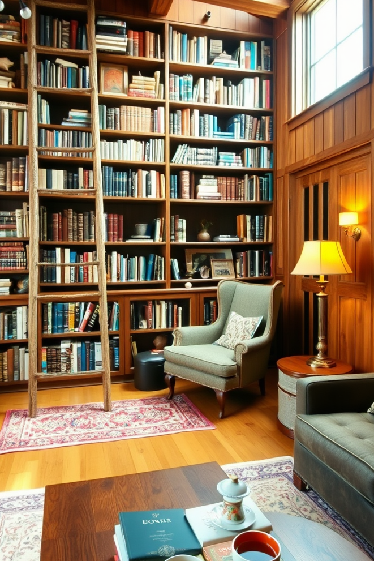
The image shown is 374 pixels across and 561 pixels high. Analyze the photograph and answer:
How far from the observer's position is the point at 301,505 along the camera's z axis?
1.95 metres

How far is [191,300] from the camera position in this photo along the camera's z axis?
3852mm

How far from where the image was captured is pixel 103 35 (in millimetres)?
3483

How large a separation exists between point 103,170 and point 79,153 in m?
0.26

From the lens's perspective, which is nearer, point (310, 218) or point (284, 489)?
point (284, 489)

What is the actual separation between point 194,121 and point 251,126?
1.91ft

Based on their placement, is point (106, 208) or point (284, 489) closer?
point (284, 489)

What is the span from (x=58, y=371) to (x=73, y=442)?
1041mm

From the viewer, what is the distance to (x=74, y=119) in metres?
3.54

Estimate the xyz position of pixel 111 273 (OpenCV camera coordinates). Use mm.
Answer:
(-680, -69, 3707)

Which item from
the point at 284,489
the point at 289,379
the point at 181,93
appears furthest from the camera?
the point at 181,93

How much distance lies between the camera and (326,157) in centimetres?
323

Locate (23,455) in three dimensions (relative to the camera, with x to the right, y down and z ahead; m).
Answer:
(-0.96, 1.02, 2.44)

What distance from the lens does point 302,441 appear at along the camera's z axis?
1.98 meters

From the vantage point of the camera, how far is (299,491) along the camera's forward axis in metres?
2.07

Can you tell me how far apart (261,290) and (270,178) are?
1.32 meters

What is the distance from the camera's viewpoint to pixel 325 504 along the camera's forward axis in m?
2.00

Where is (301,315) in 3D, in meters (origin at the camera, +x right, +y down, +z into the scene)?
(1.03, 0.31, 3.76)

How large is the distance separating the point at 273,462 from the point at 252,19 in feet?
12.8

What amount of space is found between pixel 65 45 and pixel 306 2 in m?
2.07

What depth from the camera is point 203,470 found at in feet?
5.02

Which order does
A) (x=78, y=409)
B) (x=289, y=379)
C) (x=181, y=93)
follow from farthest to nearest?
(x=181, y=93), (x=78, y=409), (x=289, y=379)

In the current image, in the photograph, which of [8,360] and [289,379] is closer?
[289,379]
